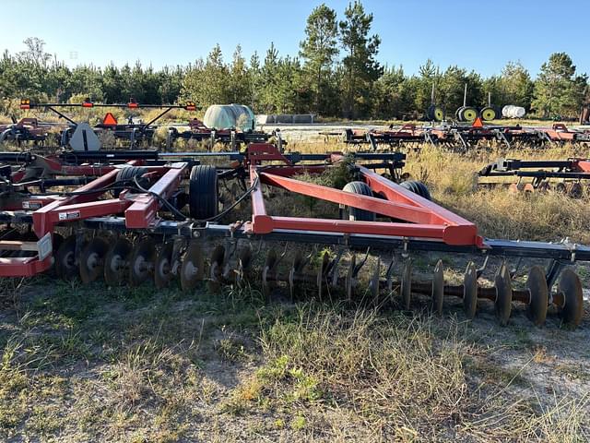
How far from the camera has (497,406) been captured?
2.05 metres

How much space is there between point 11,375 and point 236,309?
1267 millimetres

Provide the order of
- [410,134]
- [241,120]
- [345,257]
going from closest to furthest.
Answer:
[345,257] → [410,134] → [241,120]

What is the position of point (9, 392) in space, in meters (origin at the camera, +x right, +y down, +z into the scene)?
(-1.35, 0.81, 2.12)

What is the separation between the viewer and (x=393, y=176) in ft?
21.1

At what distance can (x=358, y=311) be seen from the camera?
9.07ft

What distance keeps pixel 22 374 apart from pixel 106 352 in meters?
0.40

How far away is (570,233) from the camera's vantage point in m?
4.79

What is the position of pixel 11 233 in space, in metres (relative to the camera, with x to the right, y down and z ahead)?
(-2.29, 0.10, 3.63)

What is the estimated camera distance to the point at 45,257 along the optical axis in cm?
271

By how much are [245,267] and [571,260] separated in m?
2.11

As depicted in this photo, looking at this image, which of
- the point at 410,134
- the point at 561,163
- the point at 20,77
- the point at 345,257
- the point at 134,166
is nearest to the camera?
the point at 345,257

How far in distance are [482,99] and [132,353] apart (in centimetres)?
3961

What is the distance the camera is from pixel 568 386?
2.29m

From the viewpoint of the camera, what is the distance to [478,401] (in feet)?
6.92

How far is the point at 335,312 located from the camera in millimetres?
2791

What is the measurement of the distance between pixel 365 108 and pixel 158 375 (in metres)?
33.9

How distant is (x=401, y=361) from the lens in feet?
7.45

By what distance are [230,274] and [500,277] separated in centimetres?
180

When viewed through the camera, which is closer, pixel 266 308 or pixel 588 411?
pixel 588 411

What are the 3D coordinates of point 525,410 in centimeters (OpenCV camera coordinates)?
(106, 87, 207)

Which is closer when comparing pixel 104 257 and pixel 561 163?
pixel 104 257
